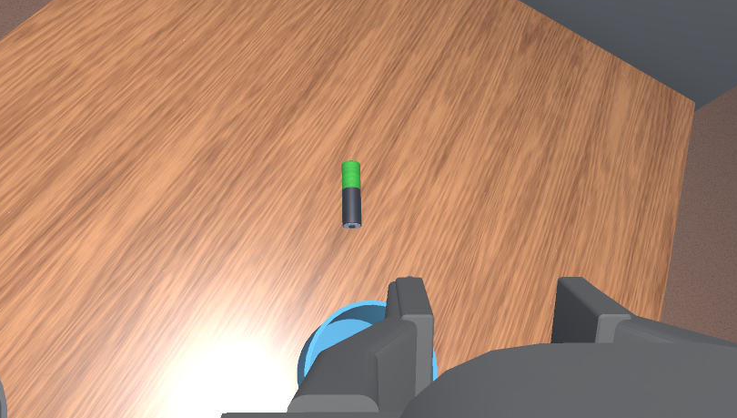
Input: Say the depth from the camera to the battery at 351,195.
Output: 39.4 centimetres
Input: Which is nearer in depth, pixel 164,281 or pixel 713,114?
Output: pixel 164,281
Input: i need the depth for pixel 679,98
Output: 57.2 centimetres
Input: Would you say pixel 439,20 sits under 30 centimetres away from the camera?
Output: no
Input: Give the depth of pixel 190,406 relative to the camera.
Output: 32.2 centimetres
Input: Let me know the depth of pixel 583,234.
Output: 45.6 centimetres
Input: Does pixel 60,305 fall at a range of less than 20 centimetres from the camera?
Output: no
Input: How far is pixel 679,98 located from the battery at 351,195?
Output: 50.4 centimetres
